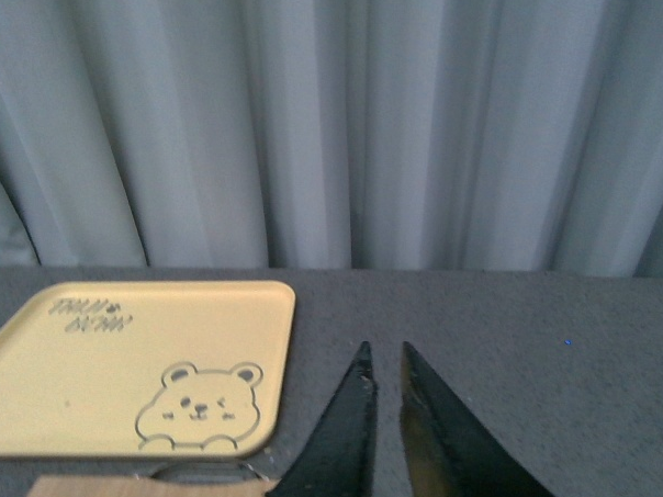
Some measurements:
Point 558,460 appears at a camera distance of 32.9 centimeters.
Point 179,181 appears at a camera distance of 51.0 centimeters.
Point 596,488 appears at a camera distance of 30.9 centimeters.
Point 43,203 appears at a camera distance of 53.9 centimeters.
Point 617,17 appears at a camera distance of 42.6 centimeters.
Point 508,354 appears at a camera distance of 42.8 centimeters.
